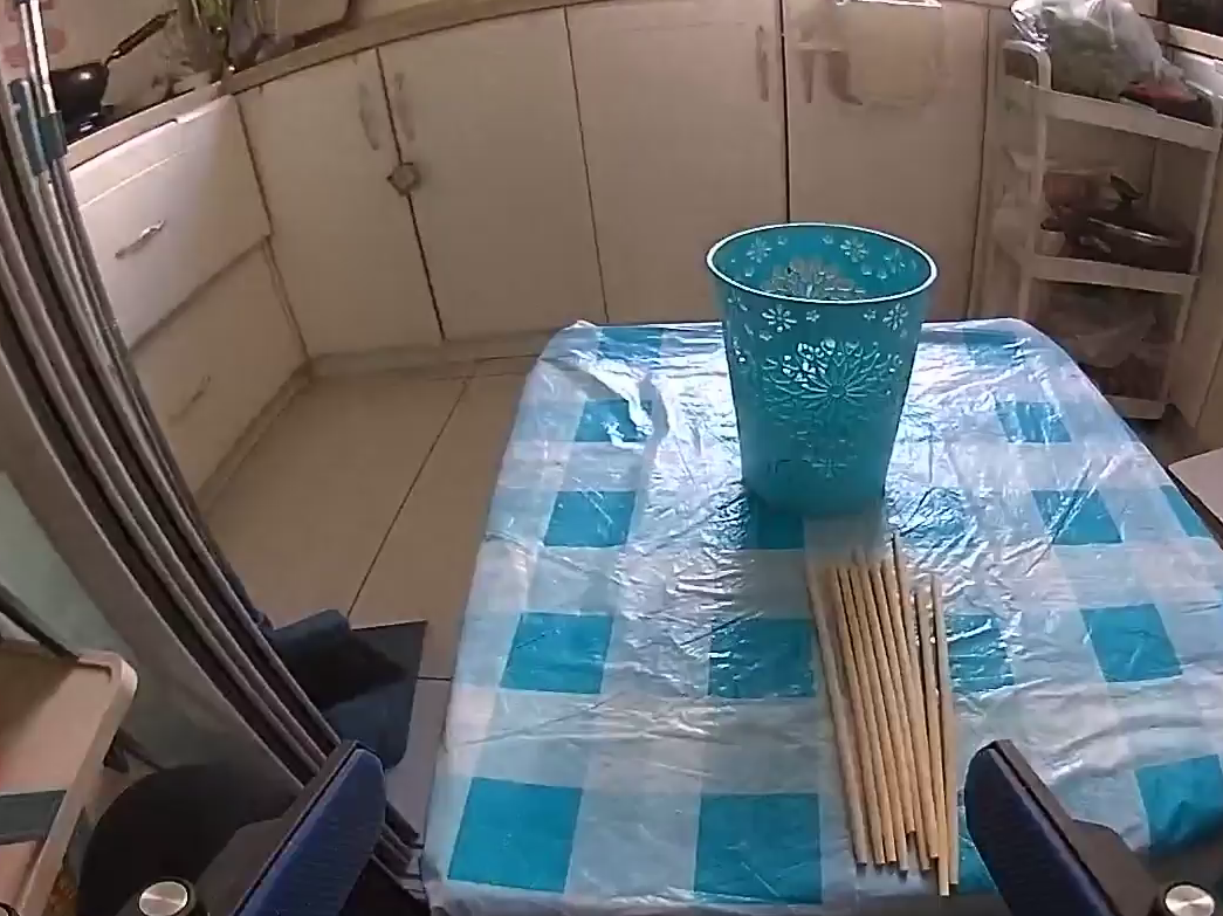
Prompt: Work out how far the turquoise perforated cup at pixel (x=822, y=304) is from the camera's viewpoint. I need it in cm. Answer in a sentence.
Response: Seen from the camera, the turquoise perforated cup at pixel (x=822, y=304) lies at a depth of 35.0 cm.

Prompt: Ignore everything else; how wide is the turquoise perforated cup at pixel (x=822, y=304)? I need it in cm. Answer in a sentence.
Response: A grasp on the turquoise perforated cup at pixel (x=822, y=304) requires a jaw opening of about 11.0 cm.

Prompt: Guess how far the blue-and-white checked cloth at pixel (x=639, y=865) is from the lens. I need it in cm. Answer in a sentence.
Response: The distance from the camera to the blue-and-white checked cloth at pixel (x=639, y=865) is 29.8 cm.

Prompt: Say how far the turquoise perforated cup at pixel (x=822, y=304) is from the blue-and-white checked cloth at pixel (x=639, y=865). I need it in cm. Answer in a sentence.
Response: distance from the turquoise perforated cup at pixel (x=822, y=304) to the blue-and-white checked cloth at pixel (x=639, y=865) is roughly 28.5 cm

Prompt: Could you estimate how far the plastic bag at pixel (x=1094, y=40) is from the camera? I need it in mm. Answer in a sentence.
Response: Measured from the camera, the plastic bag at pixel (x=1094, y=40) is 719 mm away.

